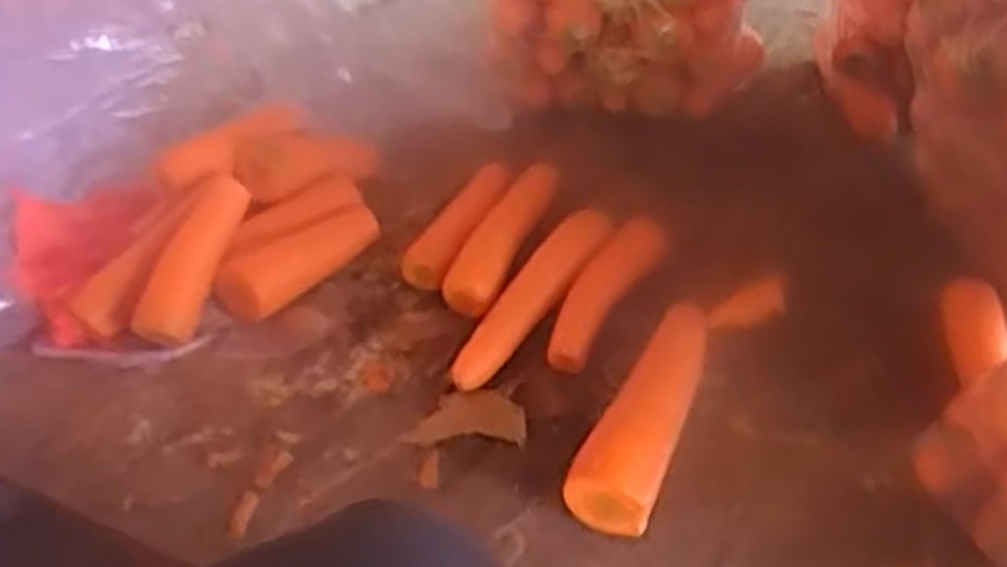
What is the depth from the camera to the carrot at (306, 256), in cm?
79.2
